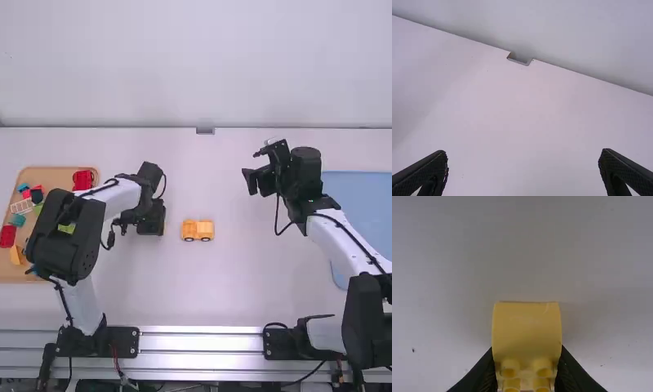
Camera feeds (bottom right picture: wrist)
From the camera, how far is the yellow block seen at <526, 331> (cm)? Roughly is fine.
7cm
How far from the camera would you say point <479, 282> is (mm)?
76mm
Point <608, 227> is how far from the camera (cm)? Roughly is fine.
6cm
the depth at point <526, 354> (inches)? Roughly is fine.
3in
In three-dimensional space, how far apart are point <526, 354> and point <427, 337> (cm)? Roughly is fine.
7cm
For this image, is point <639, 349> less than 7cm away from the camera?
no
